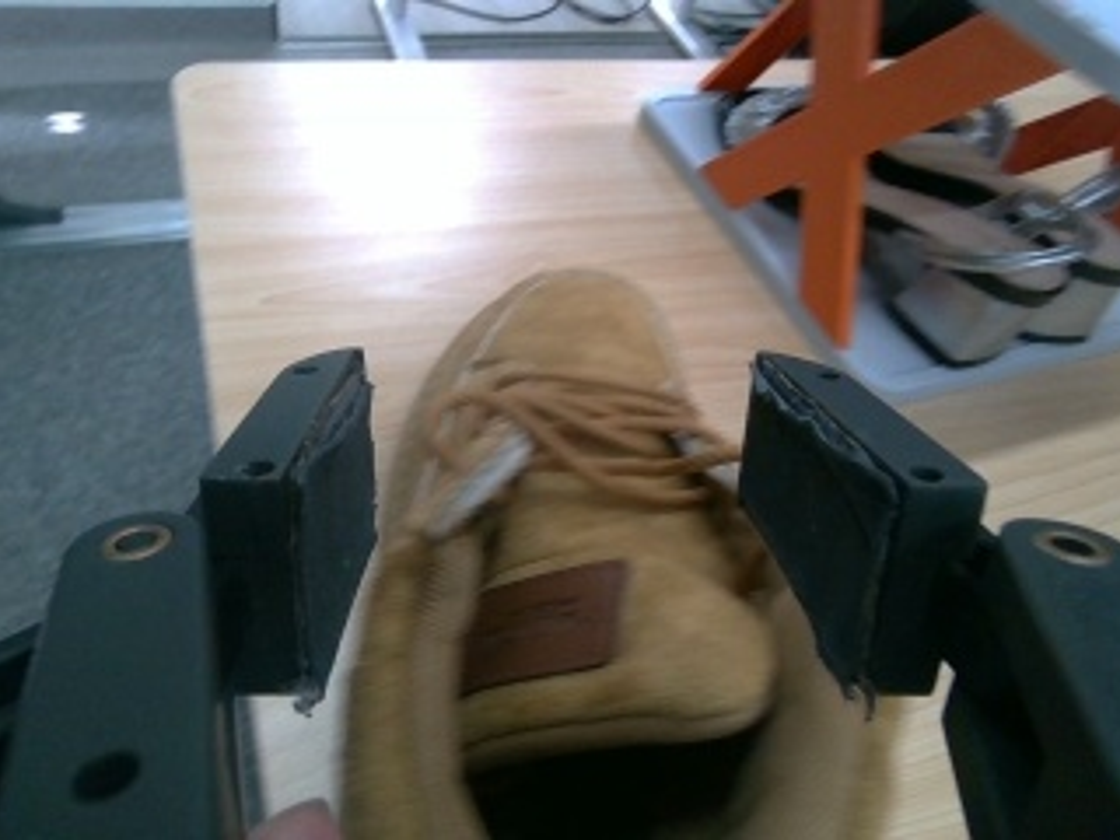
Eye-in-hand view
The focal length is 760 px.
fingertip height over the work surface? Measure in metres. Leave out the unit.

0.177

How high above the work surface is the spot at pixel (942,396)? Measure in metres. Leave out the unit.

0.000

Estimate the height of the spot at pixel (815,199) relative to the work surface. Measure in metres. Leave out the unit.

0.057

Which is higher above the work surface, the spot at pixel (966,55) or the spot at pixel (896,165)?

spot at pixel (966,55)

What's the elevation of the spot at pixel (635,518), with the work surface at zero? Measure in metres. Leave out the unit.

0.097

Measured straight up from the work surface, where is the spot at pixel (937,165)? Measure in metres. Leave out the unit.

0.032

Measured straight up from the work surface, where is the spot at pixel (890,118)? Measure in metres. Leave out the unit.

0.107

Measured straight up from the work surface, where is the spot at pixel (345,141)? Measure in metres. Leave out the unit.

0.000

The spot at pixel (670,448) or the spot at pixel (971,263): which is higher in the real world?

spot at pixel (670,448)

